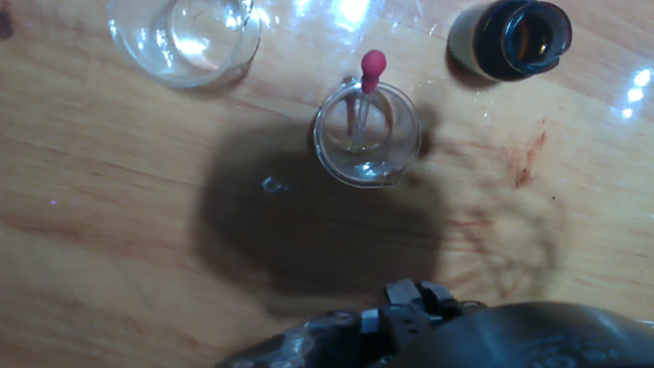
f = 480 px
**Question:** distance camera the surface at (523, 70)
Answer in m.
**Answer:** Close to 0.301 m.

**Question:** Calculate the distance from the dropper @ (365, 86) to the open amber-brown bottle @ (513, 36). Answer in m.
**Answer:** I get 0.095 m.

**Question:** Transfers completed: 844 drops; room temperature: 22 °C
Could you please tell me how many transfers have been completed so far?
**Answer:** So far, 844 drops have been transferred.

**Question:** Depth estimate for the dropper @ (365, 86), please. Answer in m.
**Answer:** Somewhere near 0.299 m.

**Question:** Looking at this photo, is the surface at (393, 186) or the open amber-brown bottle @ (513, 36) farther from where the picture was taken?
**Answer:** It's the surface at (393, 186).

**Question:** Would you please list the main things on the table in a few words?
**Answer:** Two clear glass containers, a dropper, a dark bottle

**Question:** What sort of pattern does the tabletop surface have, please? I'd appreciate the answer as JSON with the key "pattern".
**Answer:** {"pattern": "wood grain"}

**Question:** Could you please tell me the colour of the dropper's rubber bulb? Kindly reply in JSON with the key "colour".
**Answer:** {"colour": "pinkish red"}

